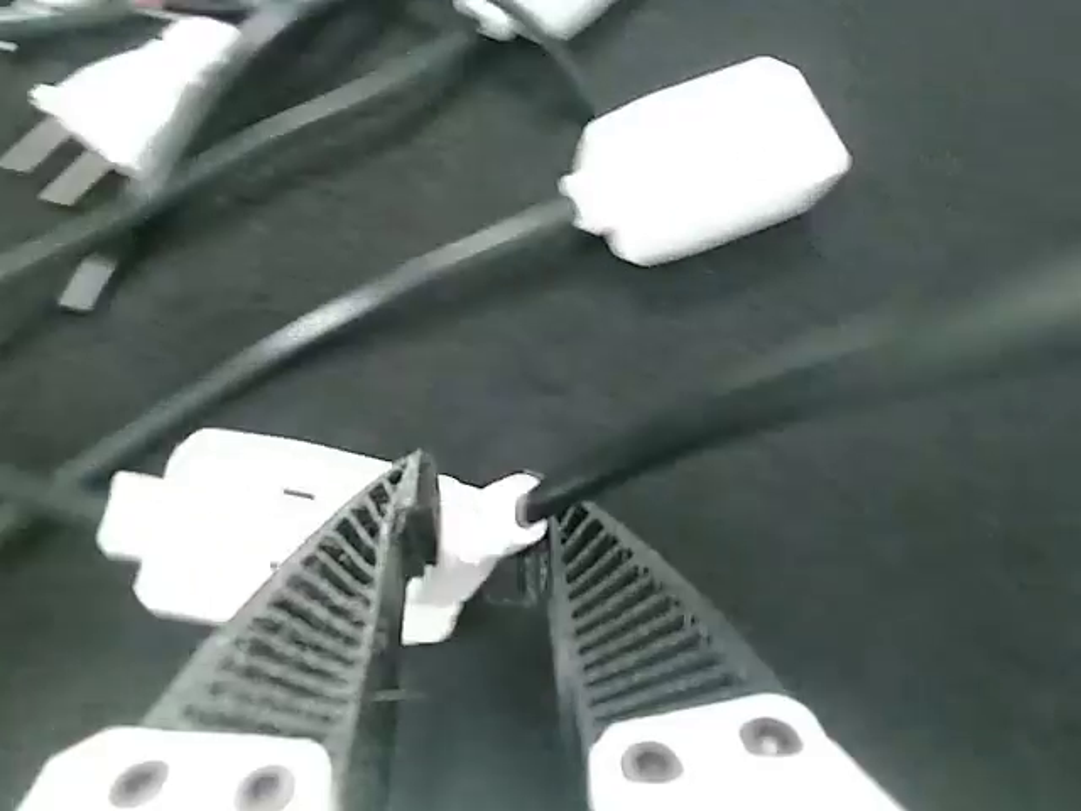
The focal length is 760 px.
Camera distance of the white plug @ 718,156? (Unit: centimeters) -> 15.4 centimetres
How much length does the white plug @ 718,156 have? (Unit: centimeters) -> 5.4 centimetres
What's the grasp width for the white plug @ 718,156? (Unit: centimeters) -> 3.3 centimetres
